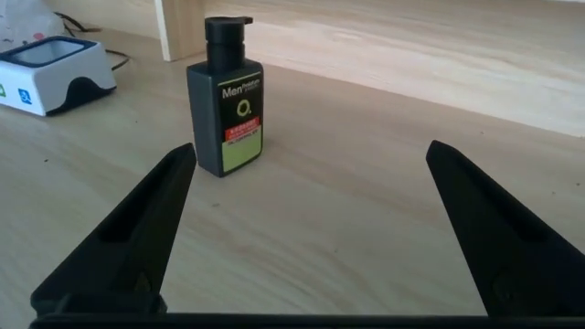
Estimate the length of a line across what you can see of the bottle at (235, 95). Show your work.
Real span ≈ 6.6 cm
Edges: (189, 99), (262, 93)
Apparent span = √((262 - 189)² + (99 - 93)²) = 73 px
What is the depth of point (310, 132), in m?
0.38
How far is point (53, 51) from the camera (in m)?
0.41
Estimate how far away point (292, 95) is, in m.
0.48
